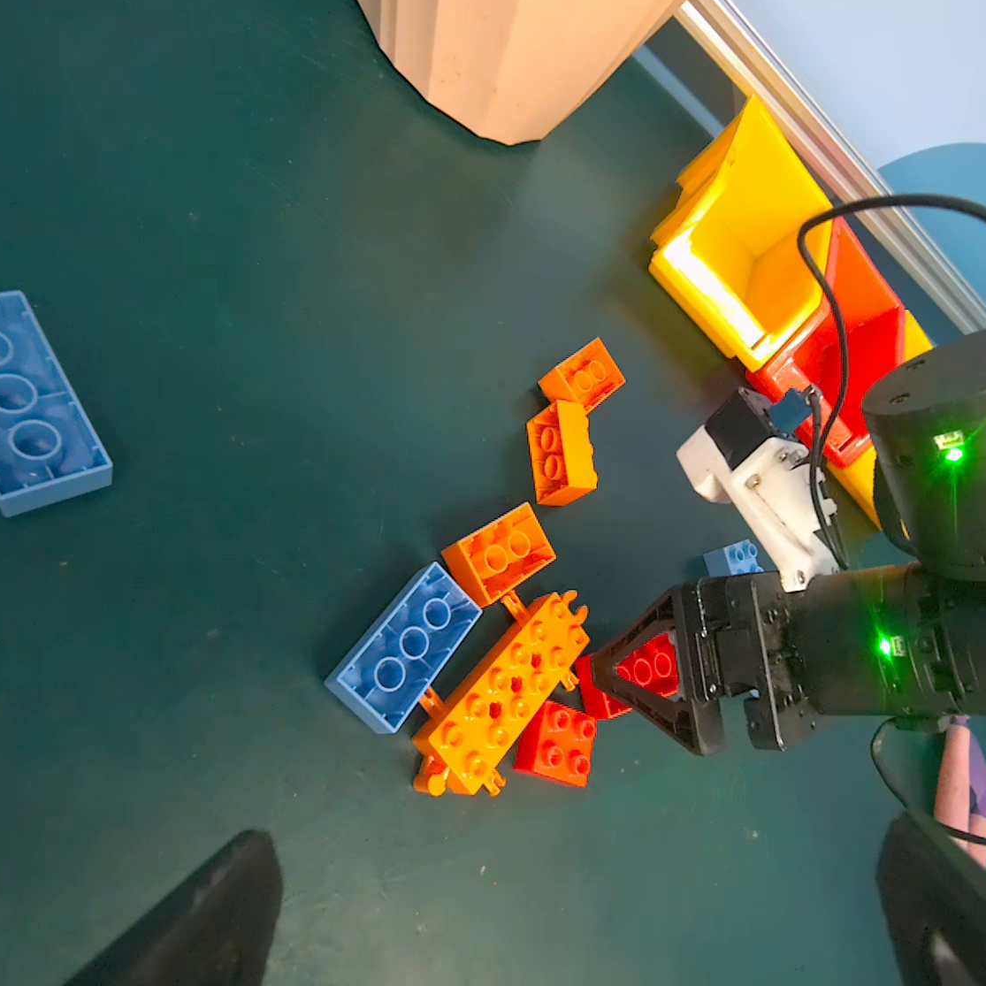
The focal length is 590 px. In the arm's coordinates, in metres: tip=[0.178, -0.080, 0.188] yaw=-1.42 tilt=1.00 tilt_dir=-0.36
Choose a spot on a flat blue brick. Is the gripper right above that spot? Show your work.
Flat blue brick: at (4, 399)
Spot straight below the gripper: (277, 798)
Gap right in the picture ≈ -0.105 m
Gap up in the picture ≈ 0.118 m
Picture right, in the arm's axes = (cos(yaw), sin(yaw)) = (cos(-1.42), sin(-1.42)) = (0.150, -0.989)
Picture up, in the arm's axes = (-sin(yaw), cos(yaw)) = (0.989, 0.150)
Move = gap right * picture right + gap up * picture up = -0.105 * (0.150, -0.989) + 0.118 * (0.989, 0.150) = (0.101, 0.122) m
Goal = tip + move = (0.178, -0.080) + (0.101, 0.122) = (0.279, 0.042) m
Distance to move = sqrt(0.101^2 + 0.122^2) = 0.158 m
Lined up (within 0.02 m)? 0.158 >= 0.02, so no
